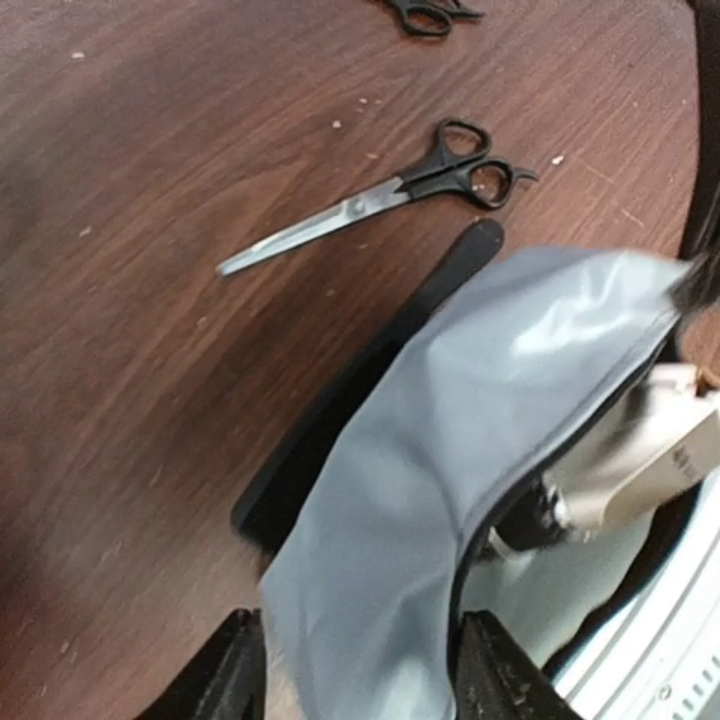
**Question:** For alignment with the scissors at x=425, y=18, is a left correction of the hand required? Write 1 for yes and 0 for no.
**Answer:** 0

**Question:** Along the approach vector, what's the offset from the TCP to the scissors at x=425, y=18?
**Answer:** Looks like 25.5 cm.

